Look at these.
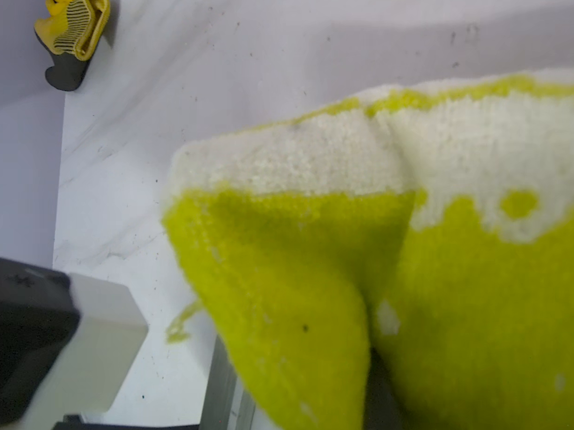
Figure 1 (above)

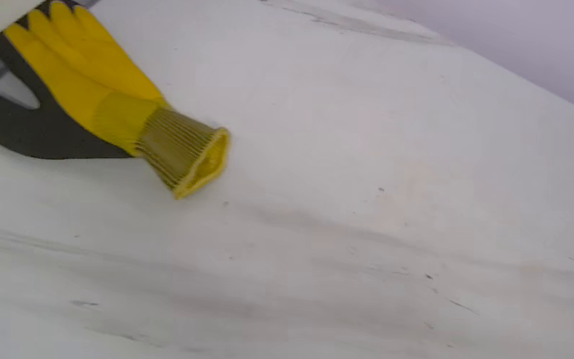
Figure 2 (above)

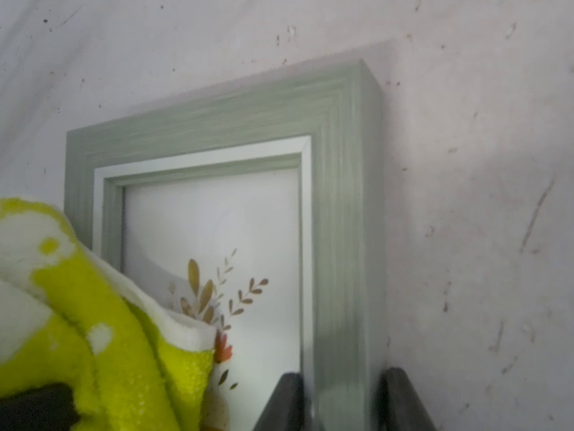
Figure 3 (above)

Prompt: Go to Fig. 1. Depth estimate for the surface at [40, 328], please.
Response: The z-distance from the camera to the surface at [40, 328] is 10.0cm.

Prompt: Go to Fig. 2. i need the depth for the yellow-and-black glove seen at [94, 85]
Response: From the lens, the yellow-and-black glove seen at [94, 85] is about 34.8cm away.

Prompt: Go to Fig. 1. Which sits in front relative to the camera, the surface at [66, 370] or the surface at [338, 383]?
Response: Between the surface at [66, 370] and the surface at [338, 383], the lens is nearest to the surface at [338, 383].

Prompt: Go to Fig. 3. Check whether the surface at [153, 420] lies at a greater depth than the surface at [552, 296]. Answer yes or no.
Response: Yes.

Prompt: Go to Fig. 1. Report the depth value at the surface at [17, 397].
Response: The surface at [17, 397] is at a depth of 10.2cm.

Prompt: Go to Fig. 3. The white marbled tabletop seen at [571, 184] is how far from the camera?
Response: The white marbled tabletop seen at [571, 184] appears at a camera distance of 6.8cm.

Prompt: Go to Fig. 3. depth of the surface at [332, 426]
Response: The surface at [332, 426] has a depth from the camera of 9.2cm.

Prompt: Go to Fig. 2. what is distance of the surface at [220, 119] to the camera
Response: The distance between the camera and the surface at [220, 119] comes out to 40.4cm.

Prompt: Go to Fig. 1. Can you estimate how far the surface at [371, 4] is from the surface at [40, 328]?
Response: The direct distance between the surface at [40, 328] and the surface at [371, 4] works out to 14.9cm.

